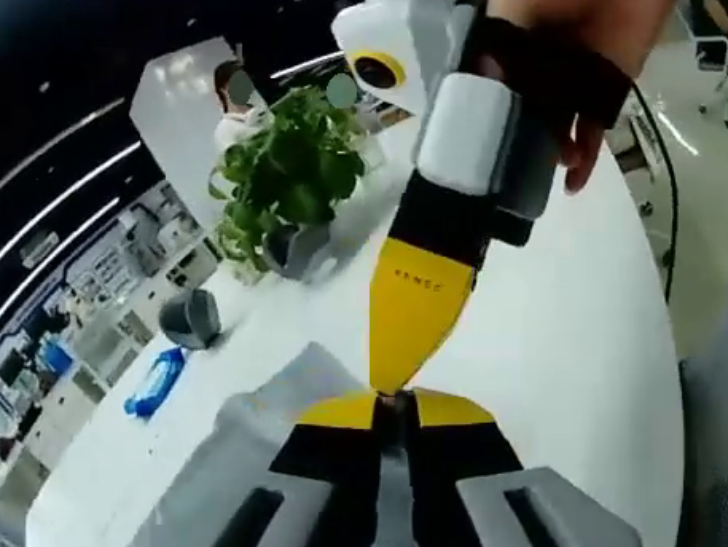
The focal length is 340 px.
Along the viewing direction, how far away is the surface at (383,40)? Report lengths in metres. 0.116
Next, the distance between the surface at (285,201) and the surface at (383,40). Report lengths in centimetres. 49.3
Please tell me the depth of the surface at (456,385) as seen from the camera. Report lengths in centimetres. 24.9
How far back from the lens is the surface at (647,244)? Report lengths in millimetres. 219
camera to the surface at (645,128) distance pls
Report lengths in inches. 24.2
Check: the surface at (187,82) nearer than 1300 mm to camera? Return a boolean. False
